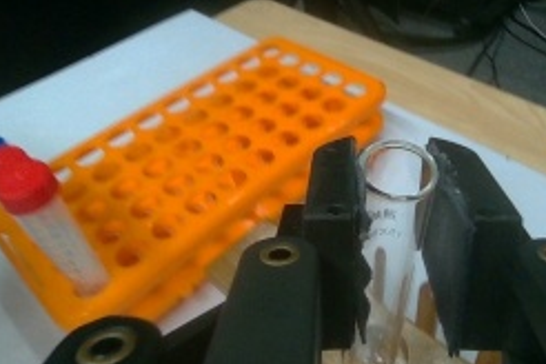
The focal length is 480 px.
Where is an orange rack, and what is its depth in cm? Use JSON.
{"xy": [191, 172], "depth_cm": 29.0}
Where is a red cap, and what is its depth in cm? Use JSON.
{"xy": [16, 178], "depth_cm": 18.2}
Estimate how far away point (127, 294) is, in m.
0.234
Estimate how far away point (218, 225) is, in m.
0.265
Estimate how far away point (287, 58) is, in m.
0.382
